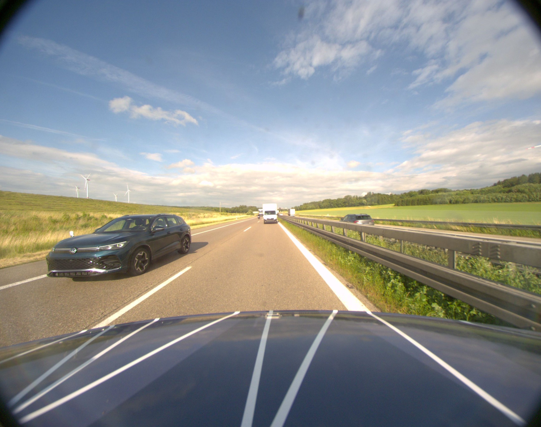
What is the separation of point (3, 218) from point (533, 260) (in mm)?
37644

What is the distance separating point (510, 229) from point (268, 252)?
659 inches

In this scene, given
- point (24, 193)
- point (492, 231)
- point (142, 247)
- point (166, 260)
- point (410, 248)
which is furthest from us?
point (24, 193)

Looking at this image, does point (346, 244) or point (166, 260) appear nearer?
point (346, 244)

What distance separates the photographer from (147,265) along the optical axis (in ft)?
17.4

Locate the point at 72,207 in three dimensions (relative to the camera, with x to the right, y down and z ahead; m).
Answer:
(-44.63, -1.79, 42.66)

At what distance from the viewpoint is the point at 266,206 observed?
29792mm

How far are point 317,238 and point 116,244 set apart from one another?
24.4ft

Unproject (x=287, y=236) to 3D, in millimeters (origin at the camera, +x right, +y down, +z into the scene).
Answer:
(1125, 1456, 13381)

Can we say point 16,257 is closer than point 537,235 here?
Yes

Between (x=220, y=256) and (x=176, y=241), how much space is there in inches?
67.6

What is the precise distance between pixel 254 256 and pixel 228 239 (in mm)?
5727

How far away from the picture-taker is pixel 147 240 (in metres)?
5.41

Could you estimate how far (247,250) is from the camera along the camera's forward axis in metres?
8.57

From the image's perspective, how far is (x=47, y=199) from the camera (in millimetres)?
47021

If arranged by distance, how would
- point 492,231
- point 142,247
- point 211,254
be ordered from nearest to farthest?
point 142,247 < point 211,254 < point 492,231

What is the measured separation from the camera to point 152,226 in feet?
19.4

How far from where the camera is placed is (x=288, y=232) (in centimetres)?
1592

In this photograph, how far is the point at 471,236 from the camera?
12.8 metres

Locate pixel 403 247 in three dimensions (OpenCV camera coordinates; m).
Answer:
(2.39, 0.58, 3.45)

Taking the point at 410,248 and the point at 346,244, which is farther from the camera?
the point at 346,244

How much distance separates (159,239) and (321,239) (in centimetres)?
614

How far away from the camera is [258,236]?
13.8 metres
